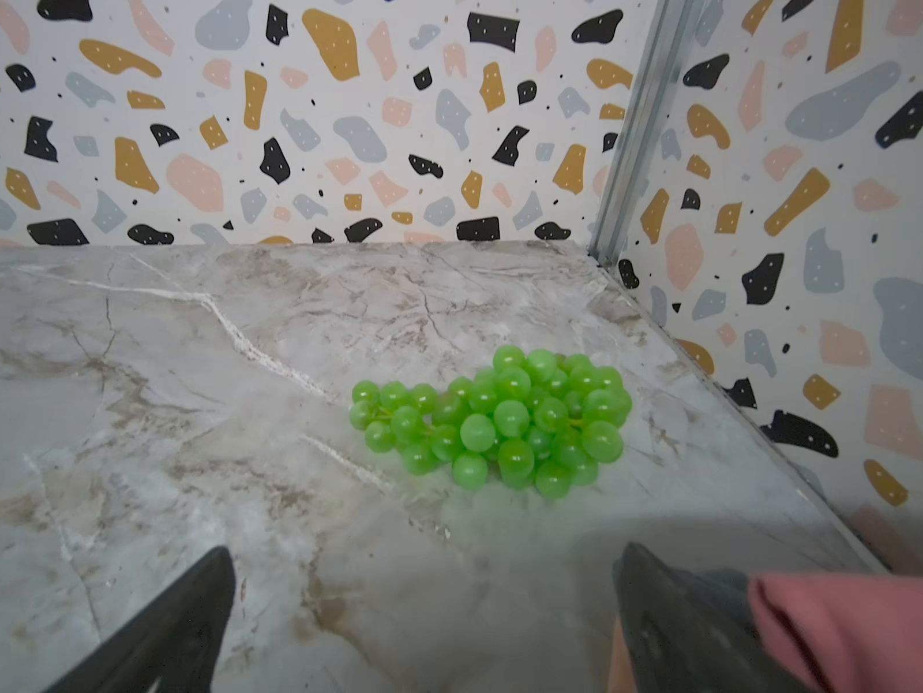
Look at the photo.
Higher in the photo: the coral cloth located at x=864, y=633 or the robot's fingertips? the robot's fingertips
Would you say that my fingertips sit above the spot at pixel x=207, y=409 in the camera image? no
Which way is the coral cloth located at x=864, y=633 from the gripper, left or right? right
